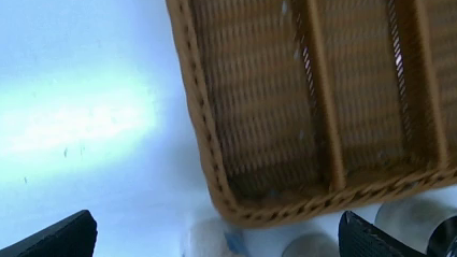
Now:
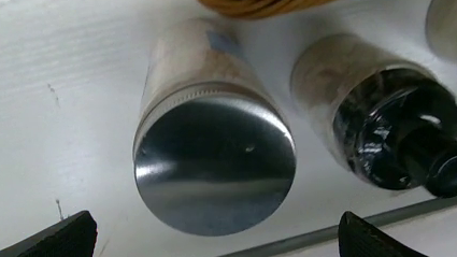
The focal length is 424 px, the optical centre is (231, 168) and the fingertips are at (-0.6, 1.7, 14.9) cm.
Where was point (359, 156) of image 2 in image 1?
out of view
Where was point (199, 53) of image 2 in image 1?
[222, 254]
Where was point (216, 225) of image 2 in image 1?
out of view
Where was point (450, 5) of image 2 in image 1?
[388, 219]
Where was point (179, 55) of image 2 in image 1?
[209, 253]
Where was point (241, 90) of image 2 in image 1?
out of view
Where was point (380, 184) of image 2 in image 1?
out of view
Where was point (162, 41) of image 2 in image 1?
[193, 236]
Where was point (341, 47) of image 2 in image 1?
[315, 244]
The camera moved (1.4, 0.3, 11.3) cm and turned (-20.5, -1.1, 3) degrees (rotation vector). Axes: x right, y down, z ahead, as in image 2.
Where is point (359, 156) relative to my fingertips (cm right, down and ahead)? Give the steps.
Match in image 1: out of view, so can't triangulate
Depth by eye ≈ 20.0 cm
Right of the camera = (x - centre x) × depth / focal length = (359 - 231) × 20.0 / 424 = 6.0 cm
Down from the camera = (y - centre y) × depth / focal length = (156 - 168) × 20.0 / 424 = -0.6 cm
Offset = (right, down, depth) - fingertips = (6.0, -0.6, 20.0) - (-0.6, 1.7, 14.9) = (6.6, -2.3, 5.1) cm
Between the fingers? no
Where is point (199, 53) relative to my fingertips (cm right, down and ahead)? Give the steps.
Match in image 1: (222, 254)
Lens distortion: small
With the camera's turn undone = (222, 254) rotated by (20.5, 1.1, -3) degrees = (231, 101)
Shift in y = 101 - 53 = 48 px
Pixels from centre = 101 - 168 = -67 px
Depth = (focal length × move down - pixels from centre × move ahead) / shift = (424 × 0.3 - (-67) × 11.3) / 48 = (127.2 - (-757.1)) / 48 = 884.3 / 48 = 18.4 cm
Right of the camera = (x - centre x) × depth / focal length = (199 - 231) × 18.4 / 424 = -1.4 cm
Down from the camera = (y - centre y) × depth / focal length = (53 - 168) × 18.4 / 424 = -5.0 cm
Offset = (right, down, depth) - fingertips = (-1.4, -5.0, 18.4) - (-0.6, 1.7, 14.9) = (-0.8, -6.7, 3.5) cm
Between the fingers? no
